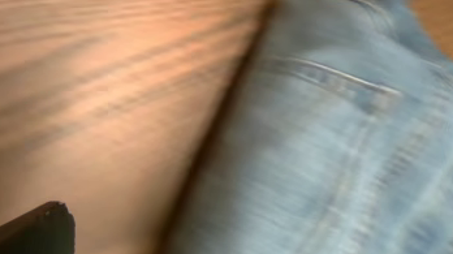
does the blue jeans at (362, 155) fall within 3 in of gripper tips
Write 1 for yes and 0 for no. 0
